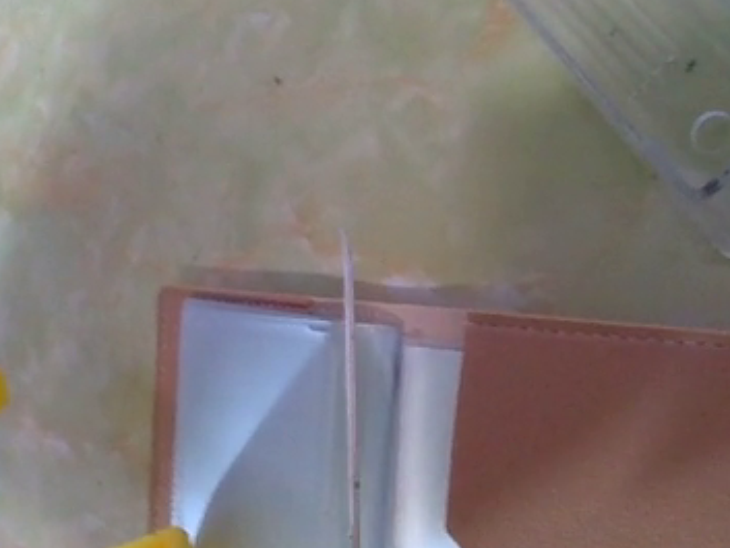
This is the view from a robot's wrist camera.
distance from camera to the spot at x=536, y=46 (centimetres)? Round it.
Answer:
16 centimetres
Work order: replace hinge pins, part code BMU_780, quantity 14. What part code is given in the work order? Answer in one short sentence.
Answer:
The part code is BMU_780.
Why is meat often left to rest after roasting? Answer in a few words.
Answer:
So it keeps its juices
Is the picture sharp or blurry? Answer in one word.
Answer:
Blurry
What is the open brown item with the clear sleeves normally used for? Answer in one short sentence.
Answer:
It is normally used to hold and protect cards or papers.
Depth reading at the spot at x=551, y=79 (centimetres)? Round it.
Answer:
16 centimetres
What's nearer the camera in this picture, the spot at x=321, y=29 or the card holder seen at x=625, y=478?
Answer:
the card holder seen at x=625, y=478
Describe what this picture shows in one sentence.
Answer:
An open brown holder with clear plastic sleeves lies on a mottled green and orange surface, with a thin pale stick in front of it and part of a clear plastic object in the top right corner.
